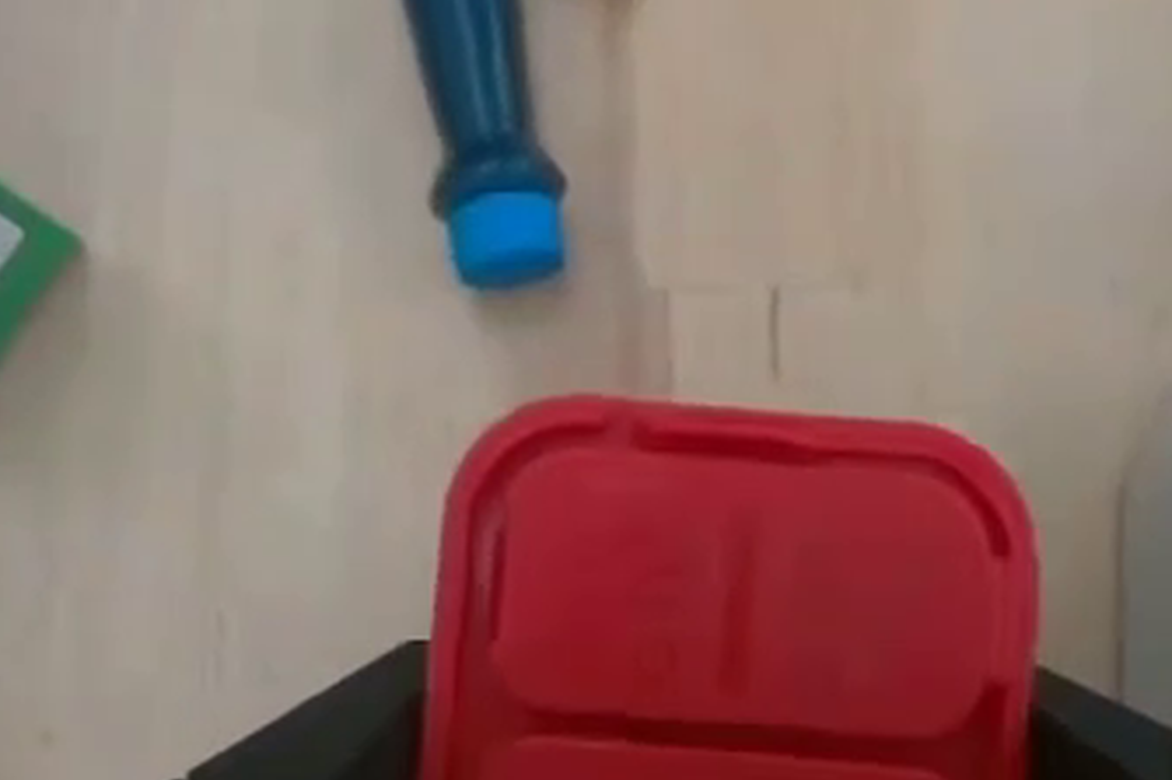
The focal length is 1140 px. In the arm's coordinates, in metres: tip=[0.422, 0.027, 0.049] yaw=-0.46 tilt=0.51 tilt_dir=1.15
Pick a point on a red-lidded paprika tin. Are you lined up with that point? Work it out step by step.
Red-lidded paprika tin: pixel (732, 736)
Spot straight below the gripper: (727, 685)
Error right in the picture ≈ 0.000 m
Error up in the picture ≈ -0.004 m
Picture right, in the arm's axes = (cos(yaw), sin(yaw)) = (cos(-0.46), sin(-0.46)) = (0.896, -0.444)
Picture up, in the arm's axes = (-sin(yaw), cos(yaw)) = (0.444, 0.896)
Move = error right * picture right + error up * picture up = 0.000 * (0.896, -0.444) + (-0.004) * (0.444, 0.896) = (-0.002, -0.004) m
New position = tip + move = (0.422, 0.027) + (-0.002, -0.004) = (0.420, 0.023) m
Length of the move = sqrt((-0.002)^2 + (-0.004)^2) = 0.004 m
Lined up (within 0.02 m)? 0.004 < 0.02, so yes
